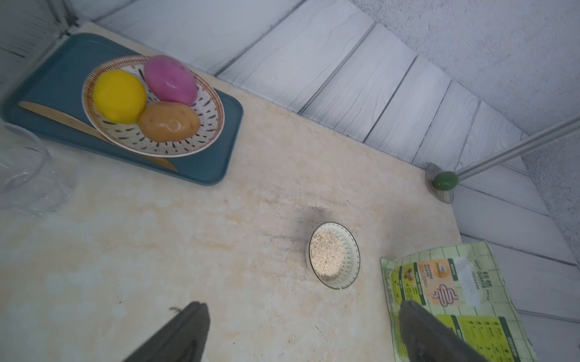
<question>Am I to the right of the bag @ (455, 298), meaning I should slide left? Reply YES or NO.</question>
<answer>NO</answer>
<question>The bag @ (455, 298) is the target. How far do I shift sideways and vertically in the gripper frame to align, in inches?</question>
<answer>Go 10.9 in to the right and 9.0 in down.</answer>
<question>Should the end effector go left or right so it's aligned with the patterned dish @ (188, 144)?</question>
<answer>Confirmed: left.</answer>
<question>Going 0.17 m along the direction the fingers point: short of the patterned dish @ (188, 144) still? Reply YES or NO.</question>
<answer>YES</answer>
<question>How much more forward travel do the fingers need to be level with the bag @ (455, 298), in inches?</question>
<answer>Something like 6.8 in.</answer>
